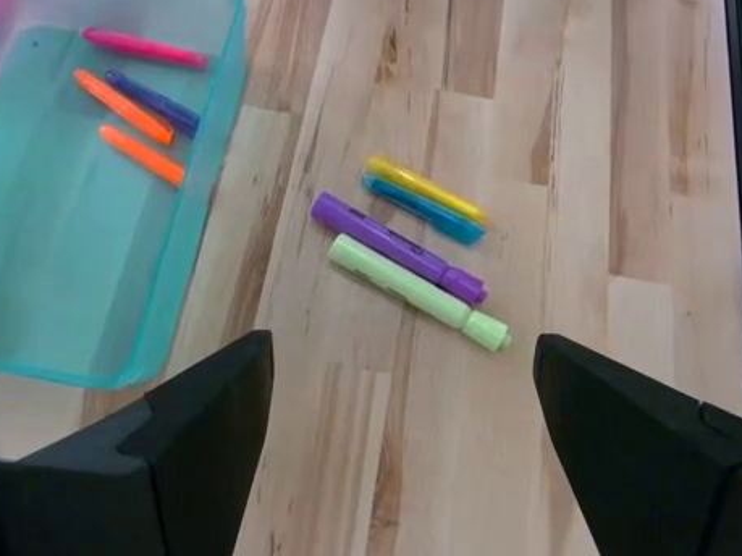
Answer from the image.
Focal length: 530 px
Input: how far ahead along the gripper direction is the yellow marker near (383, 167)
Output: 0.25 metres
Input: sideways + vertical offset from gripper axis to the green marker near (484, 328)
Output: right 0.06 metres; down 0.08 metres
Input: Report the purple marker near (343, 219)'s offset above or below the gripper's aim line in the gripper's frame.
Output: down 0.03 metres
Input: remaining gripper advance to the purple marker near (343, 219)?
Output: 0.22 metres
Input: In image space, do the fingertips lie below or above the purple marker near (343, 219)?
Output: below
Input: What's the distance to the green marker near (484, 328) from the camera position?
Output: 0.31 metres
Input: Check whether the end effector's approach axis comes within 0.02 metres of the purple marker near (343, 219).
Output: no
